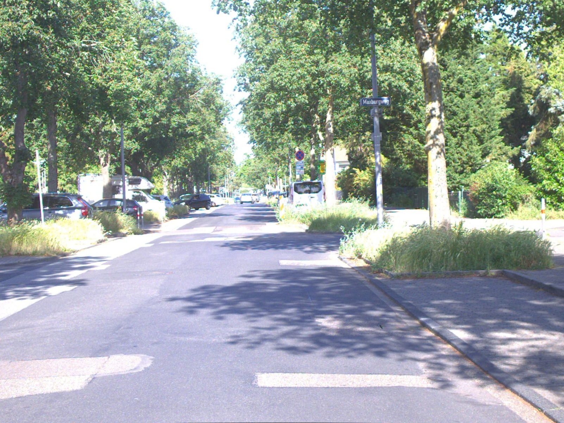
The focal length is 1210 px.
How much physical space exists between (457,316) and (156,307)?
391 centimetres

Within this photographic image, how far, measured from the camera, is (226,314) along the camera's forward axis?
14.9m

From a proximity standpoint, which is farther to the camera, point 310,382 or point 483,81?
point 483,81

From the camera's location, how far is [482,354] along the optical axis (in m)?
11.2

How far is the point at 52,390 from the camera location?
374 inches

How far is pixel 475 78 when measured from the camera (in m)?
58.6

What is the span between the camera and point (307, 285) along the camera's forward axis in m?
19.4

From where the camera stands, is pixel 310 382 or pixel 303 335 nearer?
pixel 310 382

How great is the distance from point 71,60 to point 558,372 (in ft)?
109

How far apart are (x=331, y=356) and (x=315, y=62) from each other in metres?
39.1

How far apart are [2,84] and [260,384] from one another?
26.9m

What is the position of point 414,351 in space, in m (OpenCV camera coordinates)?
(1.27, 1.34, 11.58)

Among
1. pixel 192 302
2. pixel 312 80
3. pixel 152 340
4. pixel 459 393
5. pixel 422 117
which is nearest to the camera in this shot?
pixel 459 393

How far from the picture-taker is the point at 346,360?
11212mm

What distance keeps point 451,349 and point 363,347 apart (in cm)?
88

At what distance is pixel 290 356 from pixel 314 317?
134 inches

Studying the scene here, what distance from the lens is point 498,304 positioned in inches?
611

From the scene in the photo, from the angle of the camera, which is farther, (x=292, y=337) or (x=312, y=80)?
(x=312, y=80)

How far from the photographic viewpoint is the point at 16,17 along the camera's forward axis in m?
31.8

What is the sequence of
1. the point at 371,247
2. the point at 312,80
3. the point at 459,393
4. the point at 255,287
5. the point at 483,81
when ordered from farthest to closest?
the point at 483,81, the point at 312,80, the point at 371,247, the point at 255,287, the point at 459,393

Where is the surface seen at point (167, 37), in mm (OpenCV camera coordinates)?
(-6283, -9545, 66551)

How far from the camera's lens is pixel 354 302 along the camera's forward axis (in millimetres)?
16589

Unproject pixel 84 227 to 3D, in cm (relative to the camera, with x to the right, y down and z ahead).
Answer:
(-661, 53, 4046)
